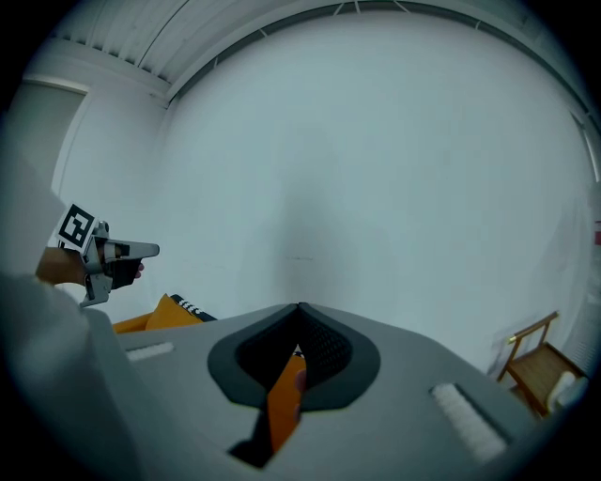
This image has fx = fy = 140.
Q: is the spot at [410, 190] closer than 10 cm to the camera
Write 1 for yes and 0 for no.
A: 0
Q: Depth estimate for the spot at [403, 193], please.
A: 34.0 cm
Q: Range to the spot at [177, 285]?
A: 77.4 cm
